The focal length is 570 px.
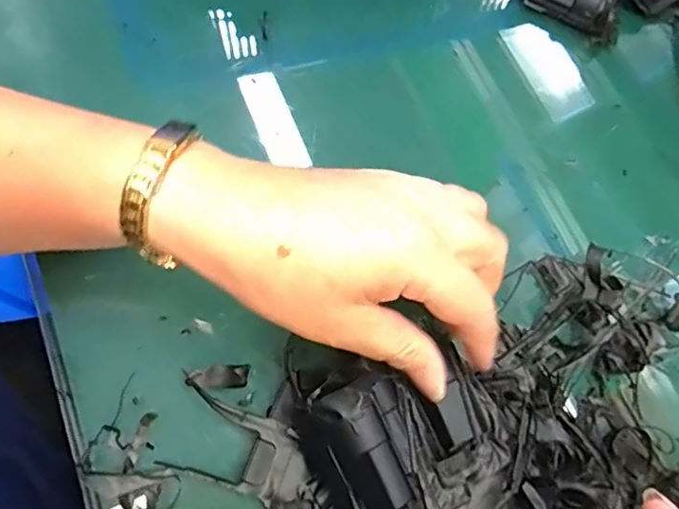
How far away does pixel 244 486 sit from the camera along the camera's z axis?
266 millimetres

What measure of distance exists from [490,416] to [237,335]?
142 mm

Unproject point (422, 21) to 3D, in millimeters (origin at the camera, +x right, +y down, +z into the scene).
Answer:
(75, -210, 508)

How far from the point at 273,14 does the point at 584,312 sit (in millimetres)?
327

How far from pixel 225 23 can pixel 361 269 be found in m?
0.325

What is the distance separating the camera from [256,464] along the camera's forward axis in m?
0.265

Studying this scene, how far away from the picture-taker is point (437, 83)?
1.964ft

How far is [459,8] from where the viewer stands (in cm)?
50.5

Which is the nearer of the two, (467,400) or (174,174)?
(174,174)

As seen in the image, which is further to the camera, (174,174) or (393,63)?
(393,63)

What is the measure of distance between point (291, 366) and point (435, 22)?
0.373 m

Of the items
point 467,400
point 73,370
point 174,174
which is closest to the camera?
point 174,174

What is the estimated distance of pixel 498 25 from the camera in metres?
0.522

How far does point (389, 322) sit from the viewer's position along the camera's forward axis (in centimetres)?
22.7

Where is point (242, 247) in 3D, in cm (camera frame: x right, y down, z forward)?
(-3.4, -0.3, 19.9)

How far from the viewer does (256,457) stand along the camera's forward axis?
0.874 ft

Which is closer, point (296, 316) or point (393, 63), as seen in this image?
point (296, 316)

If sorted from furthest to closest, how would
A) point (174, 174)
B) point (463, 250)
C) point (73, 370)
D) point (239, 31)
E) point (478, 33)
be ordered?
point (478, 33), point (239, 31), point (73, 370), point (463, 250), point (174, 174)

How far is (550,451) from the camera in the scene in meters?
0.276

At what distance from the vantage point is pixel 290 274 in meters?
0.201

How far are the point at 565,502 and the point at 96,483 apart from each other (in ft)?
0.689

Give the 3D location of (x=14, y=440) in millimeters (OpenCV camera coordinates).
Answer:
(-183, 105, 317)

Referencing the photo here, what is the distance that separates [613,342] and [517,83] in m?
0.357
